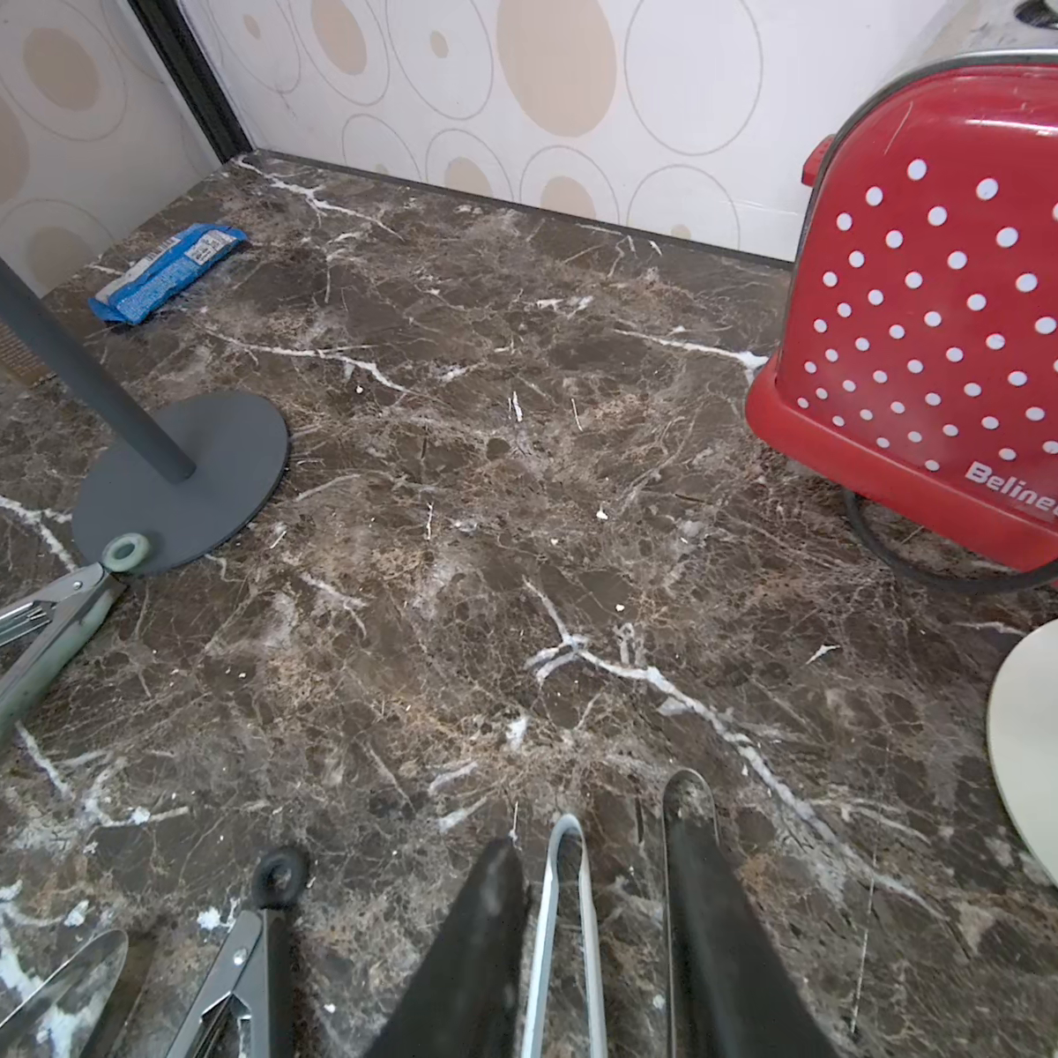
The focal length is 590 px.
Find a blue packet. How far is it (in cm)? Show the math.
Location: (197, 248)
Opposite edges: (102, 320), (224, 226)
Span in pixels = √((224 - 102)² + (320 - 226)²) = 154 px
True span ≈ 12.7 cm
Depth = focal length × true span / span in pixels = 590 × 12.7 / 154 = 48.7 cm
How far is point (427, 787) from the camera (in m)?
0.27
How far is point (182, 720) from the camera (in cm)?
30.3
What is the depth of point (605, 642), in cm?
30.2
